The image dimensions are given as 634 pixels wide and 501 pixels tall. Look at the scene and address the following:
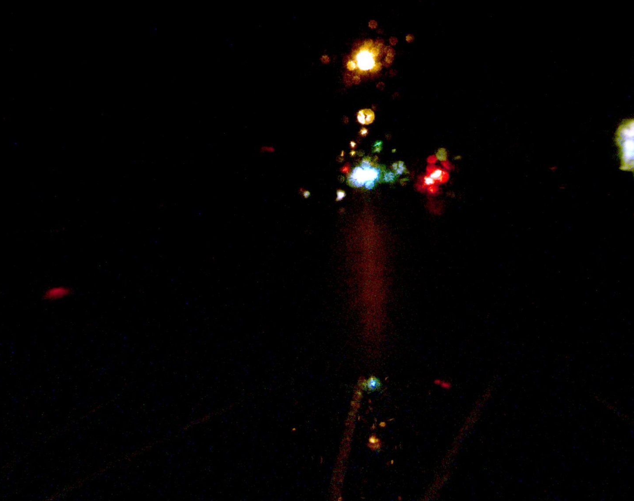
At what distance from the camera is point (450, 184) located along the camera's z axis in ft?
63.1

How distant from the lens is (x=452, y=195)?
19.1m

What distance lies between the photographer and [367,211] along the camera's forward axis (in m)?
16.9

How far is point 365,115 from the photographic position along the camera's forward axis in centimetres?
4852

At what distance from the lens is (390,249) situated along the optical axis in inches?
342

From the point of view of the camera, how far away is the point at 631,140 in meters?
10.7

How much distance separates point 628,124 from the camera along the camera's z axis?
1044 cm

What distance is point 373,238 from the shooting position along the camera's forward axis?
10187mm

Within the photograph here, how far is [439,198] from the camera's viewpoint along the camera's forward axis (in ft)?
73.7
